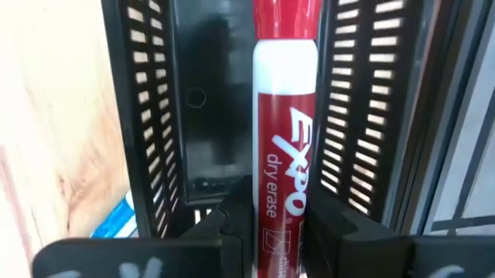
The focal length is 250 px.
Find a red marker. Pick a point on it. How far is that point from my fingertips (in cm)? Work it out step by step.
Where the fingertips would meet: pixel (272, 182), depth ≈ 10.9 cm
Red marker: pixel (285, 116), depth ≈ 6.3 cm
Forward = object depth - fingertip depth = 6.3 - 10.9 = -4.6 cm
Right of the fingertips ≈ -0.1 cm
Down from the fingertips ≈ -2.5 cm
Distance = √(forward² + right² + down²) = √((-4.6)² + (-0.1)² + (-2.5)²) = 5.2 cm
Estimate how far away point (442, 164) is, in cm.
17.2
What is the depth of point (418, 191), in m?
0.18
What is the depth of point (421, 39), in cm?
9.8
